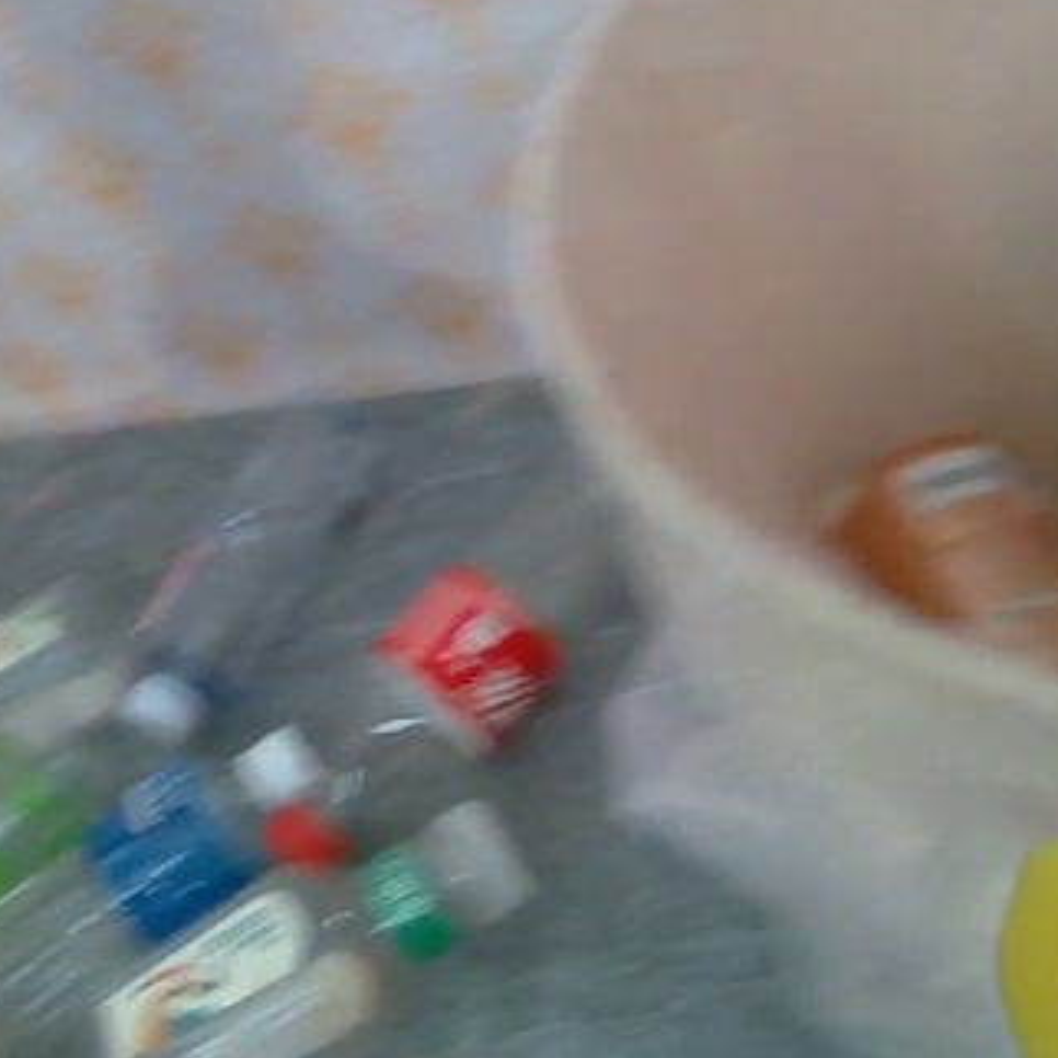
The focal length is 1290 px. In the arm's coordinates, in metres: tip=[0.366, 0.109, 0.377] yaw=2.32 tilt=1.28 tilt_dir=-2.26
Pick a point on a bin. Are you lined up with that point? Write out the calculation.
Bin: pixel (875, 152)
Spot straight below the gripper: below the image
Gap right in the image ~ 0.084 m
Gap up in the image ~ 0.246 m
Image right, in the arm's axes = (cos(yaw), sin(yaw)) = (cos(2.32), sin(2.32)) = (-0.681, 0.732)
Image up, in the arm's axes = (-sin(yaw), cos(yaw)) = (-0.732, -0.681)
Move = gap right * image right + gap up * image up = 0.084 * (-0.681, 0.732) + 0.246 * (-0.732, -0.681) = (-0.237, -0.106) m
Goal = tip + move = (0.366, 0.109) + (-0.237, -0.106) = (0.129, 0.003) m
Length of the move = sqrt((-0.237)**2 + (-0.106)**2) = 0.260 m
Lined up (within 0.02 m)? 0.260 >= 0.02, so no
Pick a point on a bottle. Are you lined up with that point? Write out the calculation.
Bottle: pixel (231, 1023)
Spot straight below the gripper: below the image
Gap right in the image ~ -0.186 m
Gap up in the image ~ 0.124 m
Image right, in the arm's axes = (cos(yaw), sin(yaw)) = (cos(2.32), sin(2.32)) = (-0.681, 0.732)
Image up, in the arm's axes = (-sin(yaw), cos(yaw)) = (-0.732, -0.681)
Move = gap right * image right + gap up * image up = -0.186 * (-0.681, 0.732) + 0.124 * (-0.732, -0.681) = (0.036, -0.221) m
Goal = tip + move = (0.366, 0.109) + (0.036, -0.221) = (0.402, -0.112) m
Length of the move = sqrt(0.036**2 + (-0.221)**2) = 0.224 m
Lined up (within 0.02 m)? 0.224 >= 0.02, so no
